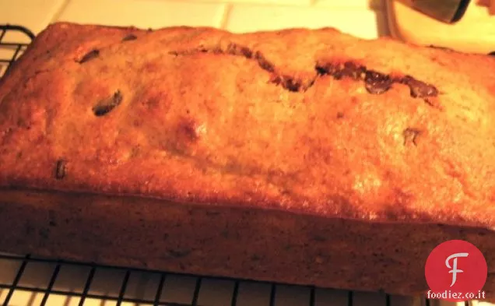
lens-to-chocolate chip in crumb at pixel (419, 88) distance ... 33.2cm
the spot at (335, 80) depth from viewpoint ... 33.7cm
the spot at (185, 200) camera range ... 31.2cm
the spot at (118, 226) z-depth ... 33.0cm
distance from camera to the spot at (327, 155) ... 31.4cm
range the chocolate chip in crumb at pixel (419, 88) to the spot at (335, 80) ... 3.4cm
